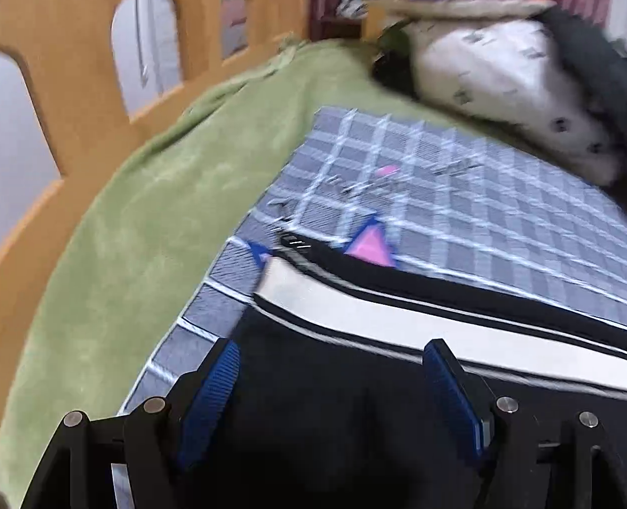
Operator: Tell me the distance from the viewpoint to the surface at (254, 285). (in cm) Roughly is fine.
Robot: Maybe 23 cm.
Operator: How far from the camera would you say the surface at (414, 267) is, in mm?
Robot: It's roughly 243 mm from the lens.
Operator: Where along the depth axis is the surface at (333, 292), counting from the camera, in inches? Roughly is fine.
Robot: The surface at (333, 292) sits about 8 in away.
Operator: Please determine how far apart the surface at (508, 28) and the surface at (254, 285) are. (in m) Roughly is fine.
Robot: Just about 0.58 m.
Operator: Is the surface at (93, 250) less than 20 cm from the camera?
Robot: No.
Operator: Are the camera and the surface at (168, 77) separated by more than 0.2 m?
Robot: Yes.
